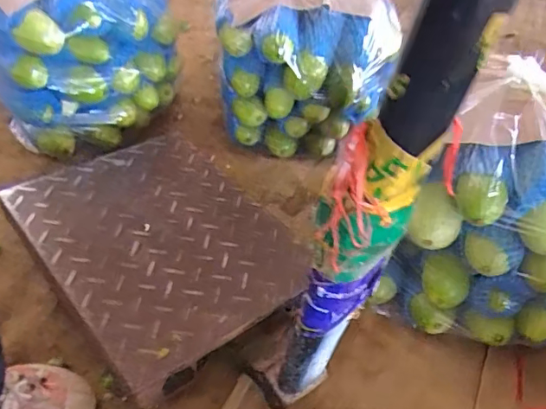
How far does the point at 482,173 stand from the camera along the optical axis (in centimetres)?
54.3

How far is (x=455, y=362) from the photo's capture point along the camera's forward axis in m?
0.65

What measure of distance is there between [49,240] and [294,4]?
51.8 cm

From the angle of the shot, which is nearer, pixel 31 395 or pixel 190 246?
pixel 31 395

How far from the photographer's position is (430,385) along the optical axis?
2.070 ft

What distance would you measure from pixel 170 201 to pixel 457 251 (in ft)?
1.28

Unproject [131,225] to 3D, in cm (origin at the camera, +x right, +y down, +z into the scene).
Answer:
(-18.8, 2.8, 68.8)

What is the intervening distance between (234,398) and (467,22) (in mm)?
488

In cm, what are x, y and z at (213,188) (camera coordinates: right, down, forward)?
(-8.8, -2.3, 76.2)

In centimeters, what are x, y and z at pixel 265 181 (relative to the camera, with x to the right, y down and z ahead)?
(-1.4, -4.2, 94.3)

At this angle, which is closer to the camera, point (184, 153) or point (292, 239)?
point (292, 239)

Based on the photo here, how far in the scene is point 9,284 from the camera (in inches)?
28.19

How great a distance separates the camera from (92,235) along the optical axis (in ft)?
2.22

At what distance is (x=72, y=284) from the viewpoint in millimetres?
615

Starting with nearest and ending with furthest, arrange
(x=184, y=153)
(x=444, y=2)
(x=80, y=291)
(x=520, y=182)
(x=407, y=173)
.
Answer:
(x=444, y=2)
(x=407, y=173)
(x=520, y=182)
(x=80, y=291)
(x=184, y=153)

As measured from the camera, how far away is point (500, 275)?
57.5cm

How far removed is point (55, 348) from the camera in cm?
64.2

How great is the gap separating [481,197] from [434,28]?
1.085ft

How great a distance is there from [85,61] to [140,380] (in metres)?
0.53

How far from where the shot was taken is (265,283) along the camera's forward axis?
63.1cm

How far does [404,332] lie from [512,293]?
0.506ft

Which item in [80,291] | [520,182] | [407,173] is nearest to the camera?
[407,173]
